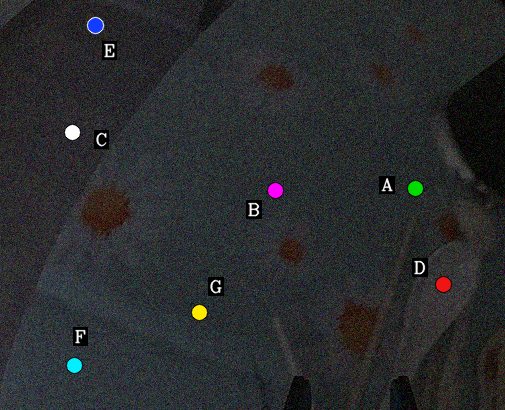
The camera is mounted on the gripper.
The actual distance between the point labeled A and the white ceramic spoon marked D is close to 3.0 in.
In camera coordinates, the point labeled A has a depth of 9.5 in.
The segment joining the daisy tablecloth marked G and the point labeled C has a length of 47.7 in.
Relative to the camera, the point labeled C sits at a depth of 46.6 in.
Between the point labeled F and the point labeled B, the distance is 5.0 in.
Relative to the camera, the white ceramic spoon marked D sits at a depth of 7.4 in.
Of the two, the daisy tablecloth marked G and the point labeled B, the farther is the point labeled B.
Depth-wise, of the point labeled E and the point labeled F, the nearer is the point labeled F.
